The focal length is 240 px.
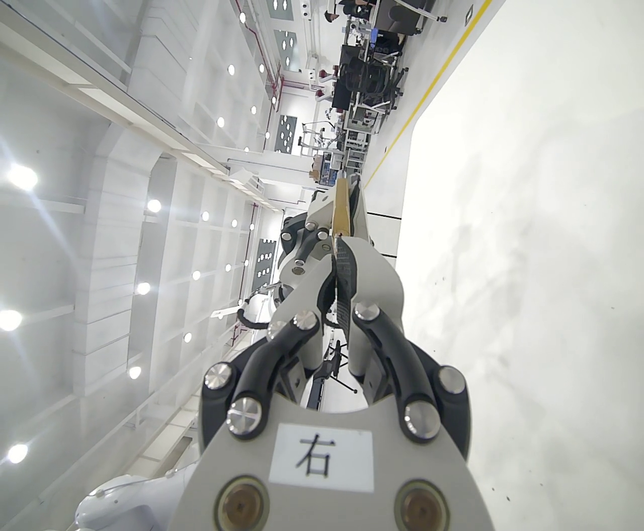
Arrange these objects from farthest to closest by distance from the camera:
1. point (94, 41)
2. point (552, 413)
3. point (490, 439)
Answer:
point (94, 41)
point (490, 439)
point (552, 413)

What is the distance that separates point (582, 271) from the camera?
0.146 meters

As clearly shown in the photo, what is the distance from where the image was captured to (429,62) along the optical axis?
2684 mm

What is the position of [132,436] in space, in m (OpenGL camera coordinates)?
(-3.140, -2.961, -3.487)

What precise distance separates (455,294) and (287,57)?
7.551 m

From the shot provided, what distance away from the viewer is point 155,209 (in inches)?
141.75

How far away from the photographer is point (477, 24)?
1.690 metres

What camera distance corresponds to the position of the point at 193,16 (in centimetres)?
336.3

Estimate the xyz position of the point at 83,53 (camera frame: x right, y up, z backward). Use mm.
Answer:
(-2551, 2072, -2160)

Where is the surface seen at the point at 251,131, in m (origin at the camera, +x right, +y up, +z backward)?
(-1.845, 2.991, -5.851)

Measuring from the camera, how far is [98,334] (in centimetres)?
288.5

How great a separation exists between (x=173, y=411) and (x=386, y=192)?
18.198 ft

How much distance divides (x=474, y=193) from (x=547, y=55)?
139 millimetres

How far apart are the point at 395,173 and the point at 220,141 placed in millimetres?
3569

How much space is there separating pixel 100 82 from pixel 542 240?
11.635ft

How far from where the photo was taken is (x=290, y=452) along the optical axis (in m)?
0.050

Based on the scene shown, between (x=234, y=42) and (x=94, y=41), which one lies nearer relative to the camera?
(x=94, y=41)

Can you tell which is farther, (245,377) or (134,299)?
(134,299)

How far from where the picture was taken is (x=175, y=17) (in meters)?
3.070

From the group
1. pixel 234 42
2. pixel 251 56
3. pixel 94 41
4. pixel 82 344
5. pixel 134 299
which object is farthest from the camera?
pixel 251 56

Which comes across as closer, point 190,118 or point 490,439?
point 490,439

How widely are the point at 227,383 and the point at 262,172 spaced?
17.924ft

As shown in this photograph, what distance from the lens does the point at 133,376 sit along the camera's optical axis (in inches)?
137.28
